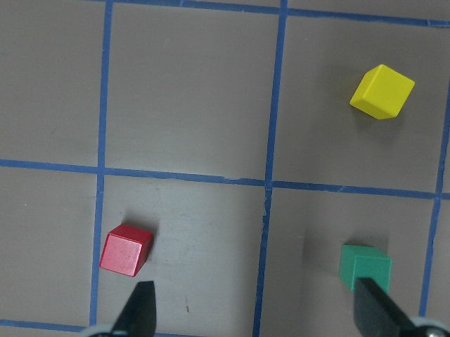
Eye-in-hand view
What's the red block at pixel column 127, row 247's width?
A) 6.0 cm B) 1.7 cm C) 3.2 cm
A) 6.0 cm
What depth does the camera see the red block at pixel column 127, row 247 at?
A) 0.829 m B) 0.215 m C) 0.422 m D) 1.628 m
C) 0.422 m
